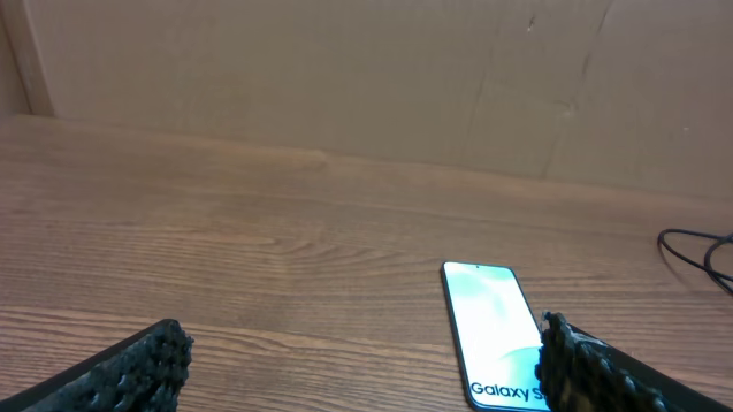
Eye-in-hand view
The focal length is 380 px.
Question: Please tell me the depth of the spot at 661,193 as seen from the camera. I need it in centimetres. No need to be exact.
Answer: approx. 64 centimetres

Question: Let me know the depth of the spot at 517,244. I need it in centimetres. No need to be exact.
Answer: approx. 45 centimetres

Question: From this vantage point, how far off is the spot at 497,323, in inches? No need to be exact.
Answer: approx. 13 inches

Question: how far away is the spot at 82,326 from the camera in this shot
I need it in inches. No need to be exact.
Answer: approx. 11 inches

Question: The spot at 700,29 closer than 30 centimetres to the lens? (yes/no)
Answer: no

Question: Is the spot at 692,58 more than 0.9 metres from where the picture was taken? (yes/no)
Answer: no

